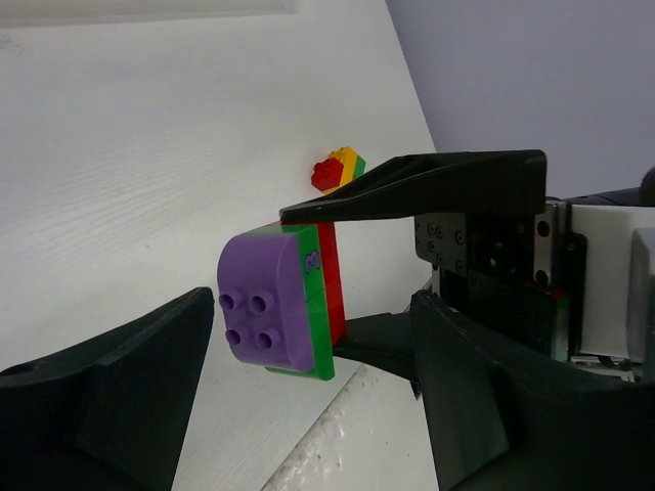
Estimate depth: the purple brick near (264, 313). (in m) Just the number.
=> 0.160
So which is further, the spot at (432, 36) or the spot at (67, 375)?
=> spot at (432, 36)
is the spot at (325, 254) behind the spot at (261, 19) depth-wise
Reply YES or NO.
=> NO
Which would the camera see as farther away: the spot at (592, 356) or the spot at (342, 43)?
=> spot at (342, 43)
